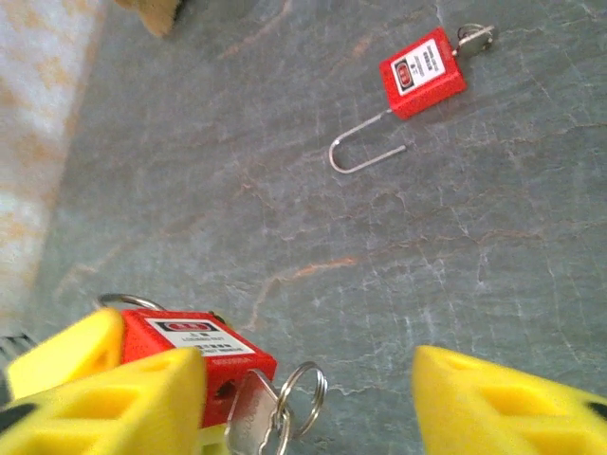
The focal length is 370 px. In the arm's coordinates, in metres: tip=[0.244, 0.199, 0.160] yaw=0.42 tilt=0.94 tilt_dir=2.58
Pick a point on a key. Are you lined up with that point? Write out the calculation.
Key: pixel (251, 419)
Where the gripper would land if lowered vertically: (466, 345)
Gap right in the picture: about -0.027 m
Gap up in the picture: about -0.017 m
Picture right, in the arm's axes = (cos(yaw), sin(yaw)) = (cos(0.42), sin(0.42)) = (0.913, 0.408)
Picture up, in the arm's axes = (-sin(yaw), cos(yaw)) = (-0.408, 0.913)
Move = gap right * picture right + gap up * picture up = -0.027 * (0.913, 0.408) + (-0.017) * (-0.408, 0.913) = (-0.018, -0.027) m
Goal = tip + move = (0.244, 0.199) + (-0.018, -0.027) = (0.226, 0.172) m
Length of the move = sqrt((-0.018)^2 + (-0.027)^2) = 0.032 m
Lined up (within 0.02 m)? 0.032 >= 0.02, so no
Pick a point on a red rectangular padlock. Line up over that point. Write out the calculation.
Red rectangular padlock: pixel (153, 331)
Where the gripper would land if lowered vertically: (466, 345)
Gap right in the picture: about -0.052 m
Gap up in the picture: about 0.008 m
Picture right, in the arm's axes = (cos(yaw), sin(yaw)) = (cos(0.42), sin(0.42)) = (0.913, 0.408)
Picture up, in the arm's axes = (-sin(yaw), cos(yaw)) = (-0.408, 0.913)
Move = gap right * picture right + gap up * picture up = -0.052 * (0.913, 0.408) + 0.008 * (-0.408, 0.913) = (-0.051, -0.014) m
Goal = tip + move = (0.244, 0.199) + (-0.051, -0.014) = (0.193, 0.185) m
Length of the move = sqrt((-0.051)^2 + (-0.014)^2) = 0.053 m
Already lined up (within 0.02 m)? 0.053 >= 0.02, so no
